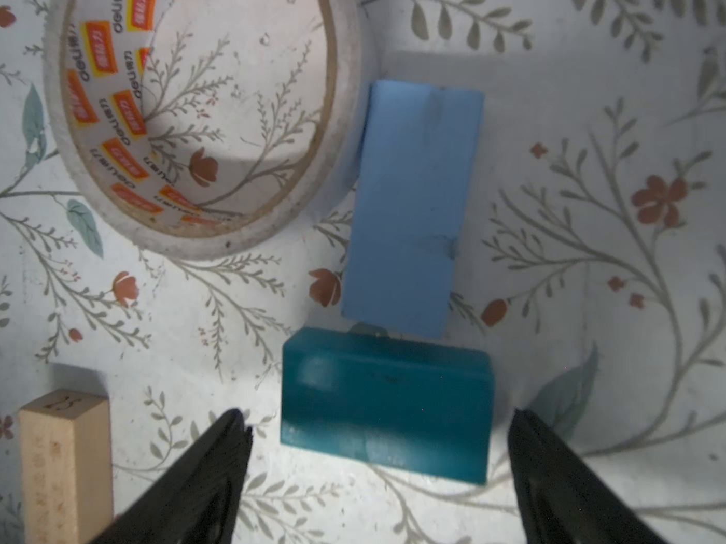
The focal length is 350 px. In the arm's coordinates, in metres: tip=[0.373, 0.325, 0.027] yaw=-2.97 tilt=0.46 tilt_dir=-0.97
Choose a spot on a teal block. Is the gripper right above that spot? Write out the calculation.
Teal block: at (385, 404)
Where the gripper would land: (385, 426)
Error right in the image ≈ 0.000 m
Error up in the image ≈ 0.006 m
Image right, in the arm's axes = (cos(yaw), sin(yaw)) = (cos(-2.97), sin(-2.97)) = (-0.985, -0.171)
Image up, in the arm's axes = (-sin(yaw), cos(yaw)) = (0.171, -0.985)
Move = error right × image right + error up × image up = 0.000 × (-0.985, -0.171) + 0.006 × (0.171, -0.985) = (0.001, -0.006) m
Target = tip + move = (0.373, 0.325) + (0.001, -0.006) = (0.374, 0.319) m
Distance to move = √(0.001² + (-0.006)²) = 0.006 m
Lined up (within 0.02 m)? 0.006 < 0.02, so yes
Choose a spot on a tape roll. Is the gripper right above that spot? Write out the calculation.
Tape roll: at (200, 102)
Where the gripper would land: (385, 426)
Error right in the image ≈ -0.066 m
Error up in the image ≈ 0.089 m
Image right, in the arm's axes = (cos(yaw), sin(yaw)) = (cos(-2.97), sin(-2.97)) = (-0.985, -0.171)
Image up, in the arm's axes = (-sin(yaw), cos(yaw)) = (0.171, -0.985)
Move = error right × image right + error up × image up = -0.066 × (-0.985, -0.171) + 0.089 × (0.171, -0.985) = (0.080, -0.076) m
Target = tip + move = (0.373, 0.325) + (0.080, -0.076) = (0.453, 0.249) m
Distance to move = √(0.080² + (-0.076)²) = 0.110 m
Lined up (within 0.02 m)? 0.110 ≥ 0.02, so no
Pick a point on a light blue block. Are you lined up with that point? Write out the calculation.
Light blue block: at (414, 205)
Where the gripper would land: (385, 426)
Error right in the image ≈ 0.008 m
Error up in the image ≈ 0.057 m
Image right, in the arm's axes = (cos(yaw), sin(yaw)) = (cos(-2.97), sin(-2.97)) = (-0.985, -0.171)
Image up, in the arm's axes = (-sin(yaw), cos(yaw)) = (0.171, -0.985)
Move = error right × image right + error up × image up = 0.008 × (-0.985, -0.171) + 0.057 × (0.171, -0.985) = (0.002, -0.058) m
Target = tip + move = (0.373, 0.325) + (0.002, -0.058) = (0.375, 0.267) m
Distance to move = √(0.002² + (-0.058)²) = 0.058 m
Lined up (within 0.02 m)? 0.058 ≥ 0.02, so no
